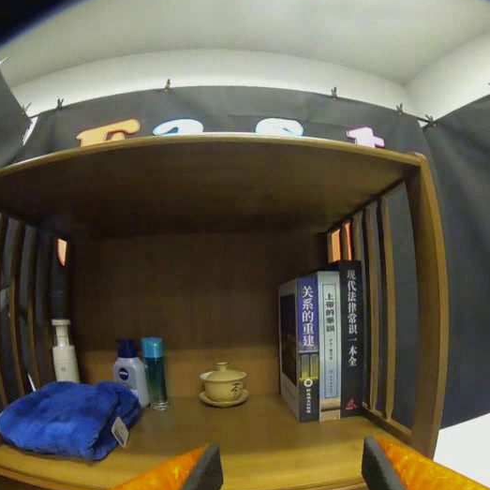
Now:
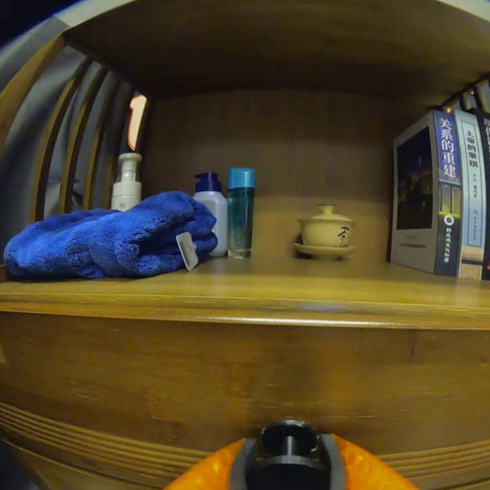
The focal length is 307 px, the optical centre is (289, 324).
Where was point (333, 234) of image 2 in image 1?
[227, 390]
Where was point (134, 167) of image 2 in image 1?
[66, 332]
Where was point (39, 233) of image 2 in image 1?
[18, 418]
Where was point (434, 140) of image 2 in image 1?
[297, 310]
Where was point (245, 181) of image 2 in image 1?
[154, 352]
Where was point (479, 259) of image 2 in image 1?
[336, 406]
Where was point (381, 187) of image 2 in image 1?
[269, 330]
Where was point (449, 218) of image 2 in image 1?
[308, 381]
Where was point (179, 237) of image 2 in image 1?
[112, 427]
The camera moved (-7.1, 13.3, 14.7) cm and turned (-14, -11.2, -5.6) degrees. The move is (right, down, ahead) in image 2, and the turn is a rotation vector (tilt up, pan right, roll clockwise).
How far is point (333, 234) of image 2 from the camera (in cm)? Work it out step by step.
Match in image 1: (227, 390)
Lens distortion: too large to triangulate
Estimated depth ≈ 40.2 cm
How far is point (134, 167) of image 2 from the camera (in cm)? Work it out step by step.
Match in image 1: (66, 332)
Lens distortion: too large to triangulate
Estimated depth ≈ 36.0 cm
